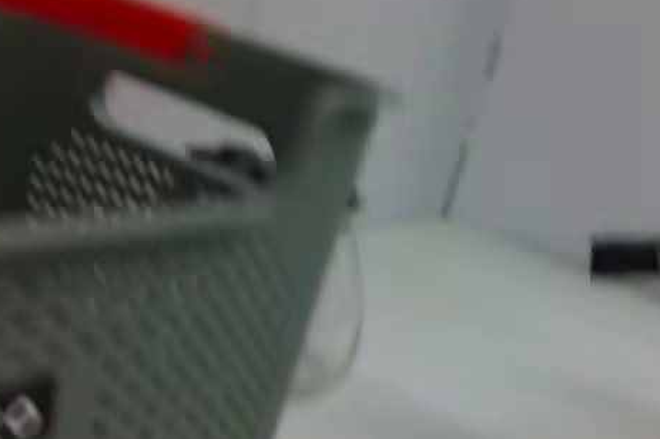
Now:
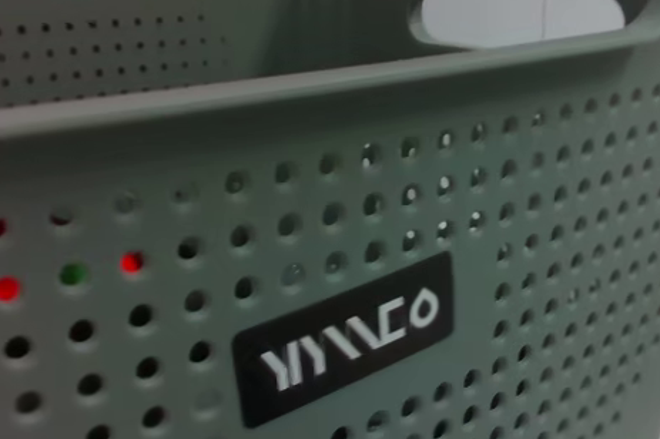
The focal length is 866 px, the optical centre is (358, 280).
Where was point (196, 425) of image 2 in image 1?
out of view
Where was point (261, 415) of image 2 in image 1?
out of view
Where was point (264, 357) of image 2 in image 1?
out of view
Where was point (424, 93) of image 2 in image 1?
[42, 247]
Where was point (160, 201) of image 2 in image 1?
out of view
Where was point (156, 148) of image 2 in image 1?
out of view
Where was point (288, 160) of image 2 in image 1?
out of view
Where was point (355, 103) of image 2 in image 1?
out of view
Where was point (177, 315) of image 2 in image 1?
out of view
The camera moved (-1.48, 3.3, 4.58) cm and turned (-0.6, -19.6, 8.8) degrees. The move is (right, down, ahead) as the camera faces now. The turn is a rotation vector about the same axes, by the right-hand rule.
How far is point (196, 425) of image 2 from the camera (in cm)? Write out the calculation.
In image 1: out of view, so can't triangulate
Estimated depth ≈ 16.4 cm
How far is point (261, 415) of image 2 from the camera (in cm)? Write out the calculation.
In image 1: out of view, so can't triangulate
Estimated depth ≈ 17.2 cm
